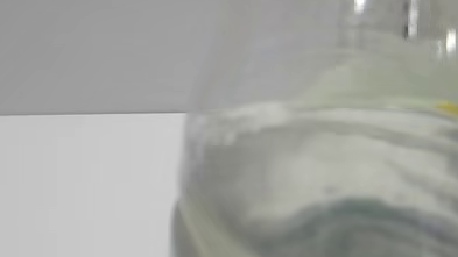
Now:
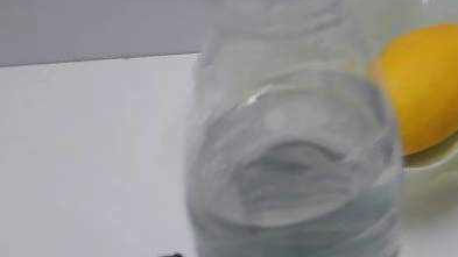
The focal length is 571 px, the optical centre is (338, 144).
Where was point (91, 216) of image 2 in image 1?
out of view
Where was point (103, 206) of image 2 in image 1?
out of view
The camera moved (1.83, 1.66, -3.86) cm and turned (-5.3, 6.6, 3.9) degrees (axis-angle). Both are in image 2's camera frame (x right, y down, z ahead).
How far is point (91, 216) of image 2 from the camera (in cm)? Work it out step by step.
Match in image 1: out of view, so can't triangulate
Depth: about 29.8 cm
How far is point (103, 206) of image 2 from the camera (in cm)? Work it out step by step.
Match in image 1: out of view, so can't triangulate
Depth: about 30.4 cm
